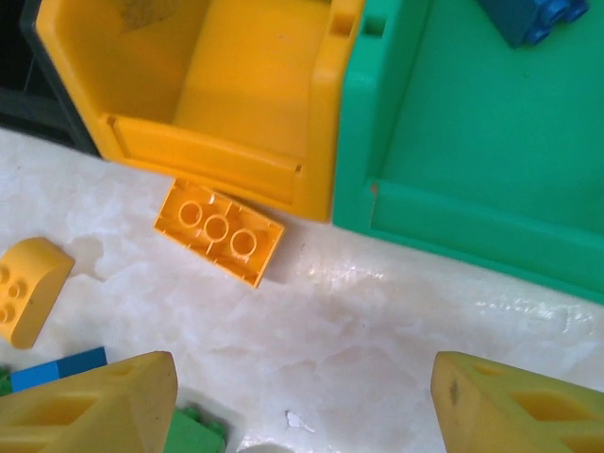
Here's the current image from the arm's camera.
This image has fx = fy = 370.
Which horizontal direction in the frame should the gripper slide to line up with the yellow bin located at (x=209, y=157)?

left

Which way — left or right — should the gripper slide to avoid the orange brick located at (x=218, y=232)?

right

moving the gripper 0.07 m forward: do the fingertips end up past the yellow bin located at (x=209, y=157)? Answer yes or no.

no

